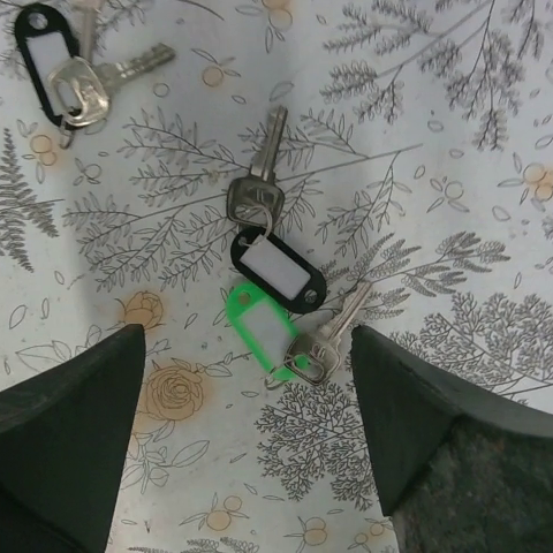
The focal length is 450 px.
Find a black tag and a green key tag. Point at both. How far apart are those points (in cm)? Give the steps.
Black tag: at (312, 294), depth ≈ 20.0 cm
Green key tag: at (257, 317), depth ≈ 19.9 cm
Difference in the image plane ≈ 2.7 cm
Depth difference = 20.0 - 19.9 = 0.1 cm
Total distance = √(difference in the image plane² + depth difference²) = √(2.7² + 0.1²) = 2.7 cm
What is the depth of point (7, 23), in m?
0.183
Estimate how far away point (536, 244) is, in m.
0.202
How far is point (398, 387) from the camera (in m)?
0.105
